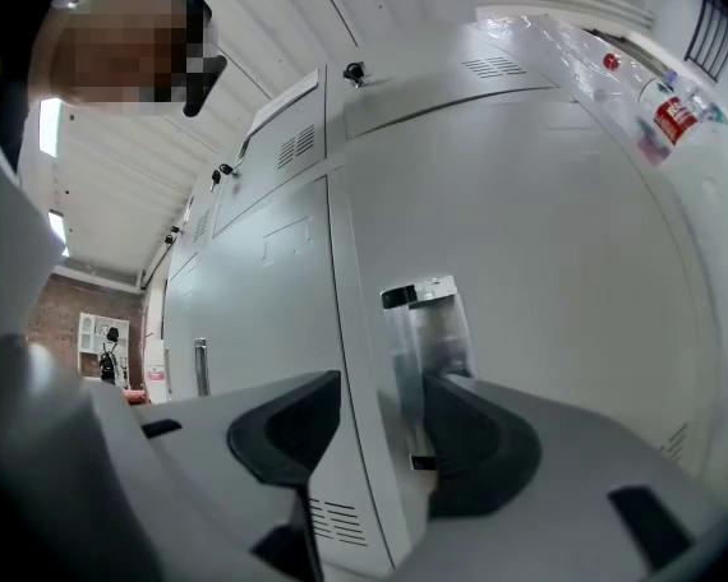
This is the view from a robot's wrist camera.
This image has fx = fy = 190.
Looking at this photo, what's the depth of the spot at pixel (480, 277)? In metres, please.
about 0.107 metres
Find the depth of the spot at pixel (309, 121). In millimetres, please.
about 234 millimetres
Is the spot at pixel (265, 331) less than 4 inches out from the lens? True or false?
false
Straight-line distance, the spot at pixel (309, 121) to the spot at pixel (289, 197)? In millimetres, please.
about 153 millimetres
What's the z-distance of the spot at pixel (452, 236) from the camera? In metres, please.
about 0.119 metres
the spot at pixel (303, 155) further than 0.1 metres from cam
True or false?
true
